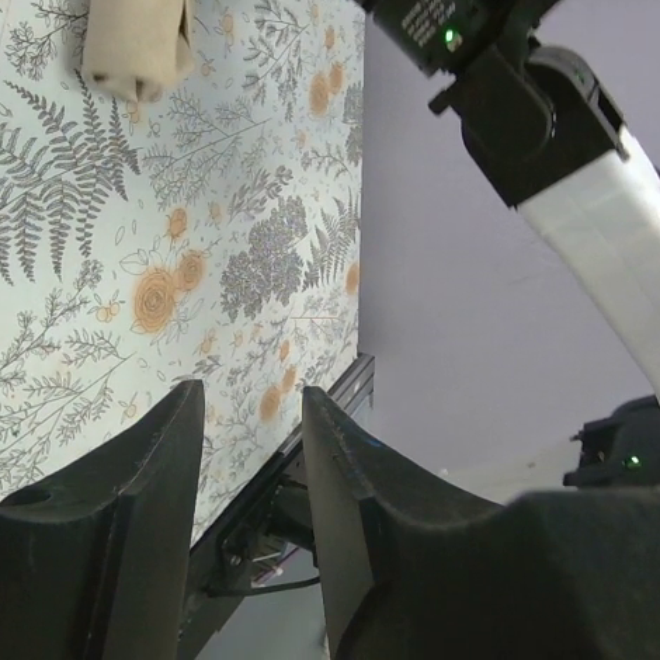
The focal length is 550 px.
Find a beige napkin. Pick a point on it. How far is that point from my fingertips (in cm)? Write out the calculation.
Where the fingertips would meet: pixel (250, 394), depth ≈ 14.9 cm
Beige napkin: pixel (136, 52), depth ≈ 27.4 cm
Ahead = object depth - fingertip depth = 27.4 - 14.9 = 12.5 cm
Right of the fingertips ≈ -5.8 cm
Down from the fingertips ≈ -15.6 cm
Distance = √(ahead² + right² + down²) = √(12.5² + (-5.8)² + (-15.6)²) = 20.8 cm
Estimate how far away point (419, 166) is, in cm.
64.9
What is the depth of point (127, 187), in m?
0.336
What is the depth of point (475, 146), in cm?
29.0
